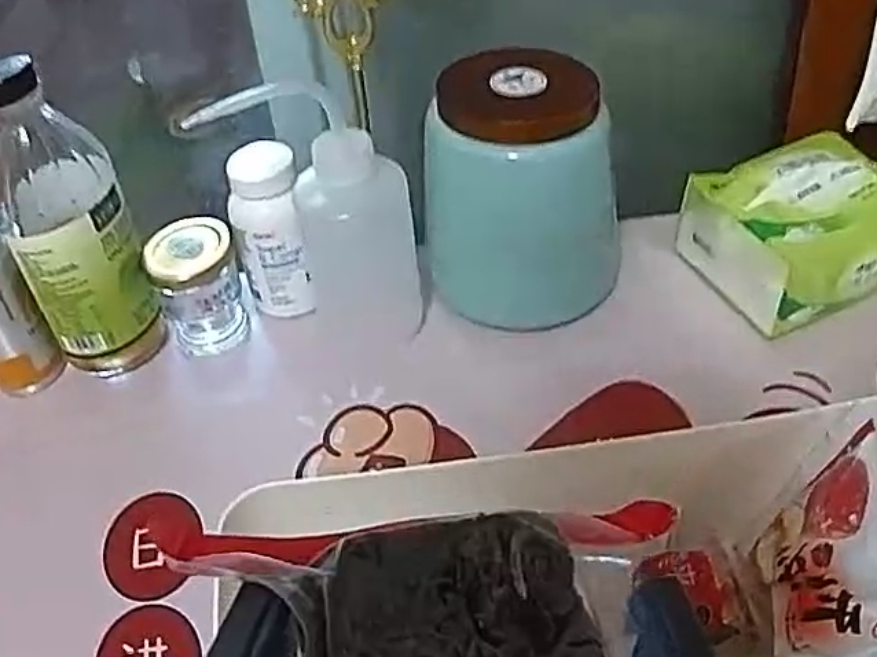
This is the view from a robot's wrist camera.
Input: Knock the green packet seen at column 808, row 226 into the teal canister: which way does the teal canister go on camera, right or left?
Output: left
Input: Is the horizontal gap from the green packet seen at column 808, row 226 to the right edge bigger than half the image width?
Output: no
